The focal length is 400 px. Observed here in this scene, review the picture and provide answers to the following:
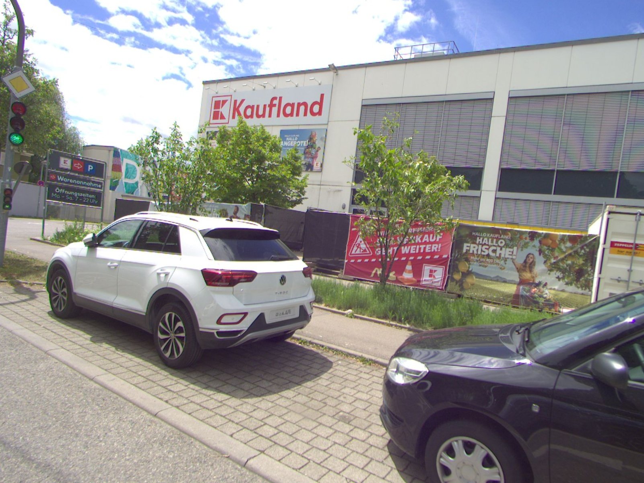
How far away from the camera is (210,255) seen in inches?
166

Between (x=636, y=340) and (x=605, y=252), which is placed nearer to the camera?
(x=636, y=340)

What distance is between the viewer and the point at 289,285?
4.50 metres

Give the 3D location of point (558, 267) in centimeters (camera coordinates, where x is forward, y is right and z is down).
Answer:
(986, 602, 63)

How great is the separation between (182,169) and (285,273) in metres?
9.15

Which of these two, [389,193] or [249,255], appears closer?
[249,255]

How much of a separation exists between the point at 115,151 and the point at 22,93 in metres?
53.9

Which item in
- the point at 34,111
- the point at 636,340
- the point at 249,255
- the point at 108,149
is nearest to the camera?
the point at 636,340

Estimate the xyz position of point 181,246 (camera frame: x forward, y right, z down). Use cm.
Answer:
(433, -151, 5)

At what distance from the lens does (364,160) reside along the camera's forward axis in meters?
7.01

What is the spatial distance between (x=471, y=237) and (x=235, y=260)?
28.5 ft

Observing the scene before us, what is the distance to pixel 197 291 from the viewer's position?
397 centimetres

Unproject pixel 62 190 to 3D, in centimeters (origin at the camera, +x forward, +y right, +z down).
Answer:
(1621, -1030, -192)

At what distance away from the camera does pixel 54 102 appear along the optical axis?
991cm

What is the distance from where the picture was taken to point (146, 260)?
4.54 metres

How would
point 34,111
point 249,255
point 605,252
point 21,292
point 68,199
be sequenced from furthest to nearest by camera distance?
point 68,199 > point 34,111 > point 605,252 > point 21,292 > point 249,255

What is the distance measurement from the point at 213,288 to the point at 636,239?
9.87 metres

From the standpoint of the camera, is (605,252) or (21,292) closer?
(21,292)

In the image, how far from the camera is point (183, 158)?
13.3 m

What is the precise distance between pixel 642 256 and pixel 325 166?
1763 centimetres

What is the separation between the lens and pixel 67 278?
18.1 feet

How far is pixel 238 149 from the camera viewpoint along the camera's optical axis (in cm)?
2002

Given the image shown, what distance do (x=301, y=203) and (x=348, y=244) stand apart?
829 cm
